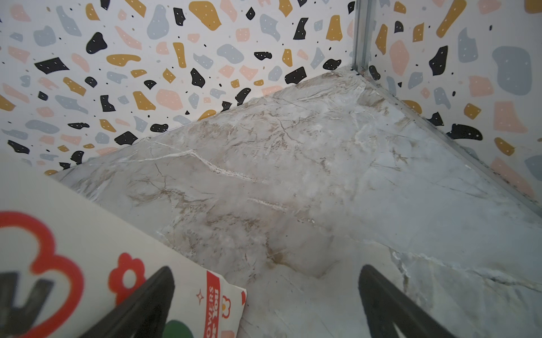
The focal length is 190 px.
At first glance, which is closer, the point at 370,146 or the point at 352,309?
the point at 352,309

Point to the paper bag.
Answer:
(73, 248)

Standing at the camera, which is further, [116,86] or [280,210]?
[116,86]

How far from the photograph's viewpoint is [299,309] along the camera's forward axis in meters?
0.199

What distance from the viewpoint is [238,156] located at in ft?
1.223

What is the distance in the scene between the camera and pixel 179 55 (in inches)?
16.98

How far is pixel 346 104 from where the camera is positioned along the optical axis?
0.387 metres

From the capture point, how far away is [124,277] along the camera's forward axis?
0.080m

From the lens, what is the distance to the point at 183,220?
1.014 feet

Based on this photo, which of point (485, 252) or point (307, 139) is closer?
point (485, 252)

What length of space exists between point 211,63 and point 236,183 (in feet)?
0.977

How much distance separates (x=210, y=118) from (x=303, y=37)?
29.3 centimetres

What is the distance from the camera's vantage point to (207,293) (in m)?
0.142

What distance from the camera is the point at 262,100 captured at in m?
0.482

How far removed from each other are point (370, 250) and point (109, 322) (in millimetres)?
234

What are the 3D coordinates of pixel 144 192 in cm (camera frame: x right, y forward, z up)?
(-24.3, 37.8, -4.6)

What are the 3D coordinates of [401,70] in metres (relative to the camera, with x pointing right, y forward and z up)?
(0.283, 0.399, 0.192)

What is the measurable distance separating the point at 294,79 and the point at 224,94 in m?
0.192
